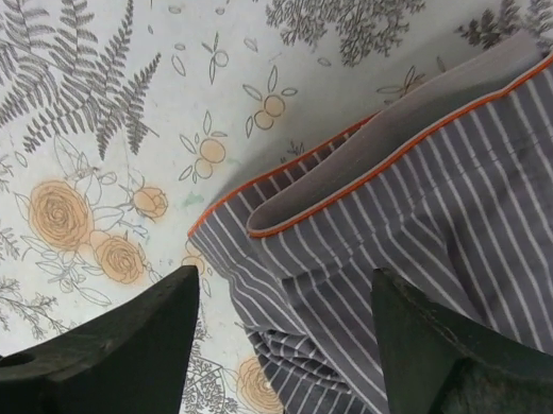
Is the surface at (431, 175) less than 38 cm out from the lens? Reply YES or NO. YES
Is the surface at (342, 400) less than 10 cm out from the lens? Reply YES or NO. NO
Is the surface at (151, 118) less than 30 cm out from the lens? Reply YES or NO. YES
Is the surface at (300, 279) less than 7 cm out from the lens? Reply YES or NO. NO
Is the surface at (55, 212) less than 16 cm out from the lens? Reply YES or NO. NO
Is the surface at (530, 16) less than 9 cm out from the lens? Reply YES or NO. NO
